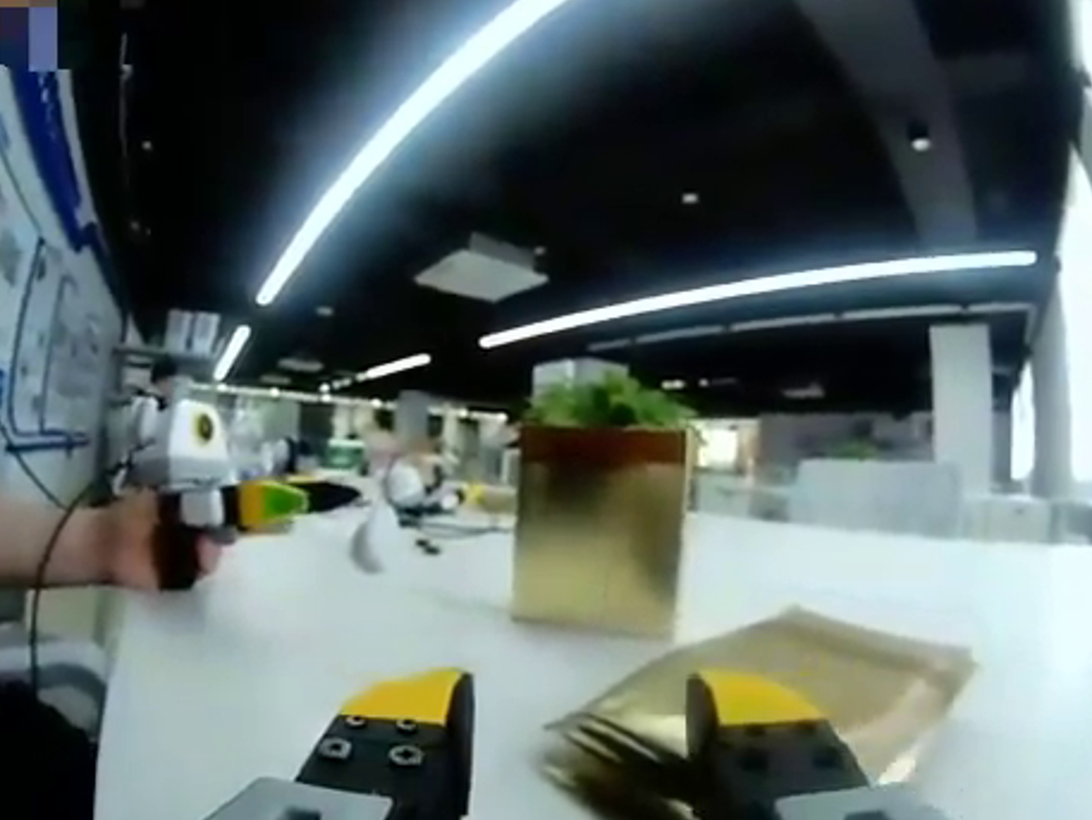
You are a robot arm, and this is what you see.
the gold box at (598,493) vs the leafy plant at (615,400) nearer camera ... the gold box
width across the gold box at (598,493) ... 4.6in
